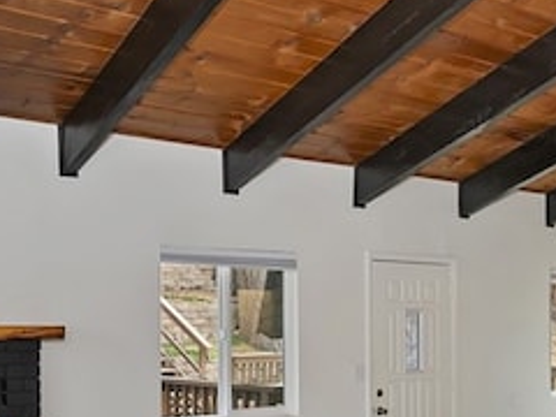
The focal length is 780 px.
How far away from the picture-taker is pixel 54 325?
413 centimetres

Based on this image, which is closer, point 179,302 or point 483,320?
point 179,302

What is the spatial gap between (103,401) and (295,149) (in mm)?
2101

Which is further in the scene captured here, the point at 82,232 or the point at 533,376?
the point at 533,376

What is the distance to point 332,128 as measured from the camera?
511cm

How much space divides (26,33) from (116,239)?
1439 millimetres

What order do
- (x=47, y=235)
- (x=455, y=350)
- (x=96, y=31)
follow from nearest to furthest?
(x=96, y=31) → (x=47, y=235) → (x=455, y=350)

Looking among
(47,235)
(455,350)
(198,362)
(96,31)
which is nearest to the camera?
(96,31)

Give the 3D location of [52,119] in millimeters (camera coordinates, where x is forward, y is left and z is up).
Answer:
(4247, 1254, 496)

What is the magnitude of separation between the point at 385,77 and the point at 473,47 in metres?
0.46

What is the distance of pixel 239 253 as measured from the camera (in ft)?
16.6

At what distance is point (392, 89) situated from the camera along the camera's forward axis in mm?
4720

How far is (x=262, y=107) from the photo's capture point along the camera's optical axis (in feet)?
15.2

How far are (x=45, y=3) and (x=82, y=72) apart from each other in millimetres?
614

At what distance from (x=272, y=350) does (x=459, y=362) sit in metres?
1.74

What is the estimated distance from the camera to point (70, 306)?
4245mm

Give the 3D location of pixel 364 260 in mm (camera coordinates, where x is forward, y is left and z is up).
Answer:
(5762, -595, -390)

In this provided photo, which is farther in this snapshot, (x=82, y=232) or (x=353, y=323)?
(x=353, y=323)

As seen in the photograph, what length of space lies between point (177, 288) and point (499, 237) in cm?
300

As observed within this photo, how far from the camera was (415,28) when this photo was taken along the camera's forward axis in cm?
362

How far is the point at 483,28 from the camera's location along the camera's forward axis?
4.23 meters

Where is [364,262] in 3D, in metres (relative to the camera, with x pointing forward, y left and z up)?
(5.76, -0.60, -0.41)

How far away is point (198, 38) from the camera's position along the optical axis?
3.84 m
